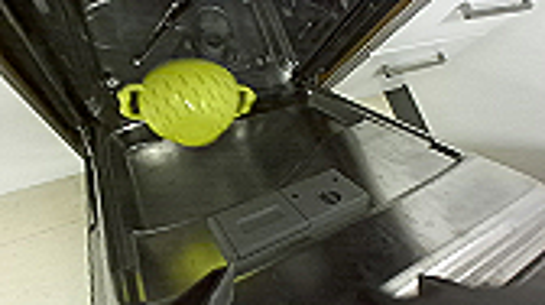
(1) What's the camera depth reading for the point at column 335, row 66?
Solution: 71 cm.
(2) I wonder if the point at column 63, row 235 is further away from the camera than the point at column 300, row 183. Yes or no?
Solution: Yes.
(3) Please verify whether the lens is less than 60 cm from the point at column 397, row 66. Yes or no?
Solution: No.
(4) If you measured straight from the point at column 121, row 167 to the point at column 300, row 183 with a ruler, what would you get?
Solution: 27 cm.
